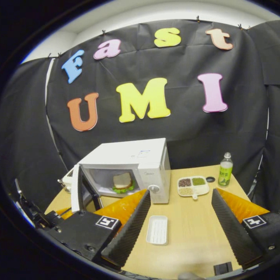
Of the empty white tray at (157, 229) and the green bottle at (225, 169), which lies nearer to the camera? the empty white tray
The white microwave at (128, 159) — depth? approx. 0.523 m
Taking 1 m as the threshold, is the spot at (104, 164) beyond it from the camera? no
